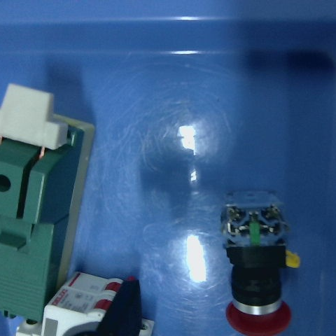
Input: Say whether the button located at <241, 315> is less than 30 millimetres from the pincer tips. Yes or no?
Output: yes
